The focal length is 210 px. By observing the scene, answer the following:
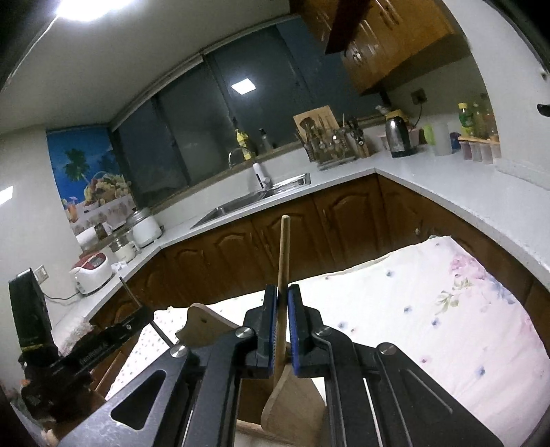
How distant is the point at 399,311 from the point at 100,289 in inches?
57.61

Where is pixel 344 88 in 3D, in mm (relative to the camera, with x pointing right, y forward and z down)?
(544, 1371, -1222)

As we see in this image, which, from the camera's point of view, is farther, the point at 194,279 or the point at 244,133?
the point at 244,133

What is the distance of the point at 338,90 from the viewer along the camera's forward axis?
4.550 feet

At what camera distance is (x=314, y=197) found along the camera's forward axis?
1.07m

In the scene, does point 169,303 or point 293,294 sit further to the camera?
point 169,303

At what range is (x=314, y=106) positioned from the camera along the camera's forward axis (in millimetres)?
1462

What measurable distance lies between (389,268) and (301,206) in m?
0.78

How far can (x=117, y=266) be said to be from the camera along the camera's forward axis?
115.5 centimetres

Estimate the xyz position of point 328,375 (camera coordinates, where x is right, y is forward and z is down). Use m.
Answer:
(0.018, 0.063, 0.049)

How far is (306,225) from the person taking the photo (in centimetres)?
114.0

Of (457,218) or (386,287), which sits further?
(457,218)

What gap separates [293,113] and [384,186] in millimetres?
1013

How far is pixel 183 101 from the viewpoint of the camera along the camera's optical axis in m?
1.54

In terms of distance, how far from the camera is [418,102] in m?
0.98

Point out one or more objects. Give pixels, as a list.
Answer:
- wooden spatula (280, 361)

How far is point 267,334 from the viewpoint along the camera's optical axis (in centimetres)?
7.8

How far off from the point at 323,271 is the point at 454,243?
96.1 cm
